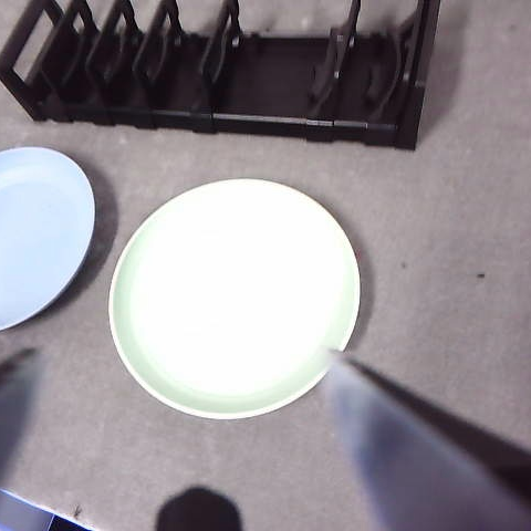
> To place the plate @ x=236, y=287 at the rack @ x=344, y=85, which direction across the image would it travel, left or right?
right
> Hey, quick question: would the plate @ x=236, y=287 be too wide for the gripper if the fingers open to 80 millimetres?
yes
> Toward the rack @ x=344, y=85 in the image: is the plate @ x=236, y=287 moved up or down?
up
